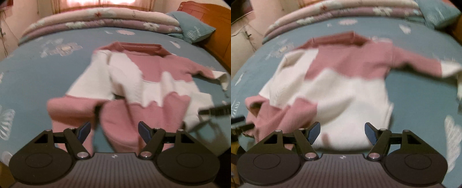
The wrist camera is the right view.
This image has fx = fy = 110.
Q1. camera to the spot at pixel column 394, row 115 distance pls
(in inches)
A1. 7.8

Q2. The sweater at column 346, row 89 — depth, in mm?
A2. 243

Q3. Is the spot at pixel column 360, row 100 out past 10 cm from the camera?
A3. Yes.

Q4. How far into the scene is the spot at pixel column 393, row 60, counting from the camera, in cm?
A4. 25.2

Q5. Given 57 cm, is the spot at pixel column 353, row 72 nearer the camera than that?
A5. Yes.

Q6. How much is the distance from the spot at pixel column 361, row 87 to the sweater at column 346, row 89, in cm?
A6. 3.3

